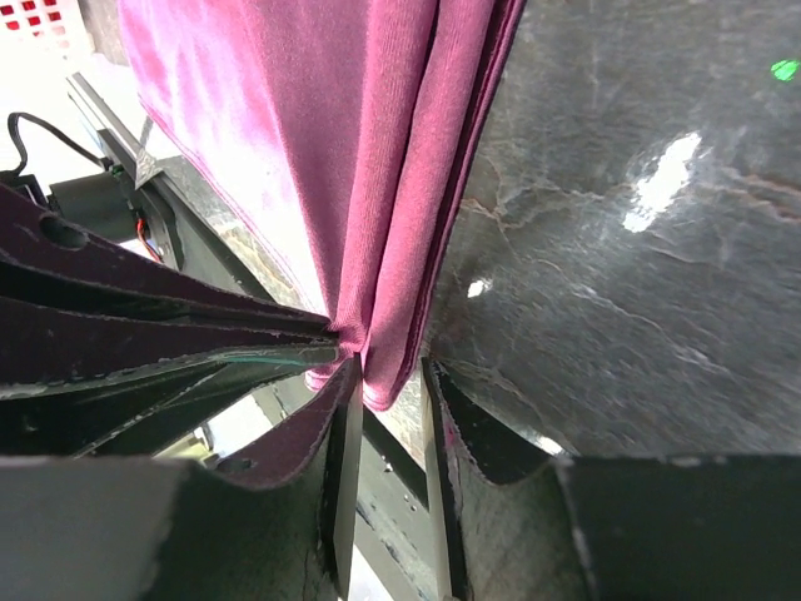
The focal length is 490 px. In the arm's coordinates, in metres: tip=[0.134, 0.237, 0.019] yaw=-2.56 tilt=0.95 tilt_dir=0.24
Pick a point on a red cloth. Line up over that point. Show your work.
Red cloth: at (329, 115)
Going straight down, the gripper lands at: (417, 356)
Gap right in the picture ≈ -0.042 m
Gap up in the picture ≈ 0.066 m
Picture right, in the arm's axes = (cos(yaw), sin(yaw)) = (cos(-2.56), sin(-2.56)) = (-0.836, -0.549)
Picture up, in the arm's axes = (-sin(yaw), cos(yaw)) = (0.549, -0.836)
Move = gap right · picture right + gap up · picture up = -0.042 · (-0.836, -0.549) + 0.066 · (0.549, -0.836) = (0.071, -0.032) m
Goal = tip + move = (0.134, 0.237) + (0.071, -0.032) = (0.205, 0.205) m
Distance to move = √(0.071² + (-0.032)²) = 0.078 m
Lined up before the move (within 0.02 m)? 0.078 ≥ 0.02, so no
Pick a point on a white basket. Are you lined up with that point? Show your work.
White basket: at (54, 21)
Going straight down, the gripper lands at: (417, 356)
Gap right in the picture ≈ -0.381 m
Gap up in the picture ≈ 0.074 m
Picture right, in the arm's axes = (cos(yaw), sin(yaw)) = (cos(-2.56), sin(-2.56)) = (-0.836, -0.549)
Picture up, in the arm's axes = (-sin(yaw), cos(yaw)) = (0.549, -0.836)
Move = gap right · picture right + gap up · picture up = -0.381 · (-0.836, -0.549) + 0.074 · (0.549, -0.836) = (0.359, 0.147) m
Goal = tip + move = (0.134, 0.237) + (0.359, 0.147) = (0.493, 0.384) m
Distance to move = √(0.359² + 0.147²) = 0.388 m
Lined up (within 0.02 m)? 0.388 ≥ 0.02, so no
